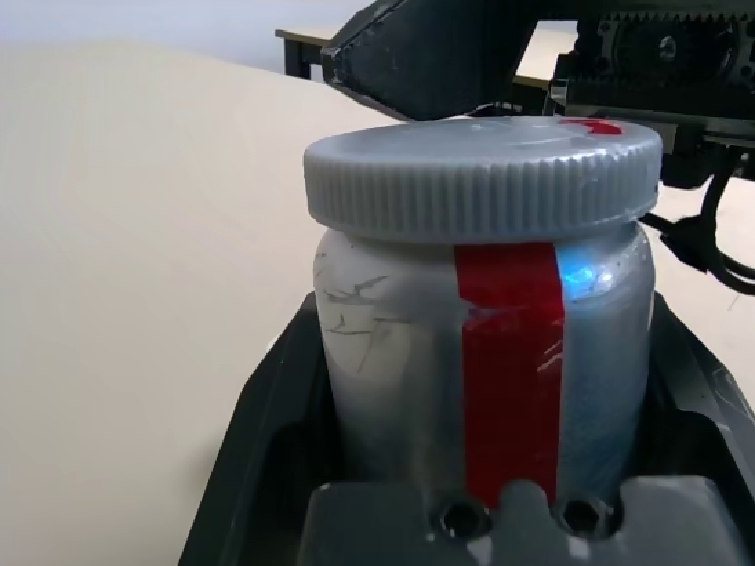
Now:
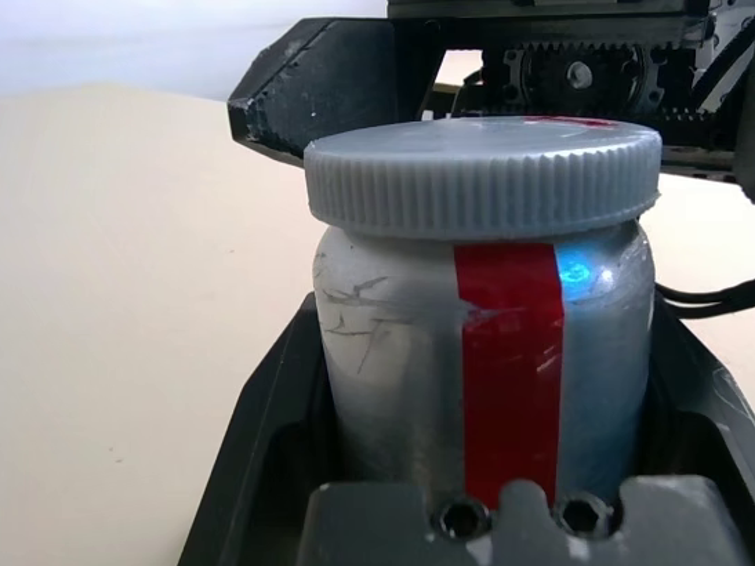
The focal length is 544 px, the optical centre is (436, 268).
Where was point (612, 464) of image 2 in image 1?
on the gripper
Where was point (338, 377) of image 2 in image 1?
on the gripper
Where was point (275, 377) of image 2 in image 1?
on the gripper
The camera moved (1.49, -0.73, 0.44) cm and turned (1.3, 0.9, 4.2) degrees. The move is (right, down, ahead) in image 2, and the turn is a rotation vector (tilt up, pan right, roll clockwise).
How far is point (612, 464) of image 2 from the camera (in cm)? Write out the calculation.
Same point in image 1: it moves with the camera, so can't triangulate
Depth ≈ 8.3 cm
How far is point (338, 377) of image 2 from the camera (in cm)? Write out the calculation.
Same point in image 1: it moves with the camera, so can't triangulate
Depth ≈ 8.4 cm
